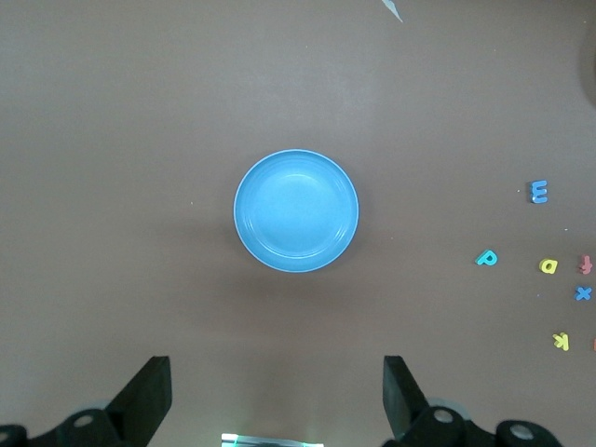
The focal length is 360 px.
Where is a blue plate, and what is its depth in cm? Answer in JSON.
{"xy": [296, 200], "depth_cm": 58.3}
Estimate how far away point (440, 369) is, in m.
0.66
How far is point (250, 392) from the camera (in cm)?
66.3
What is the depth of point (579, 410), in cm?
67.8
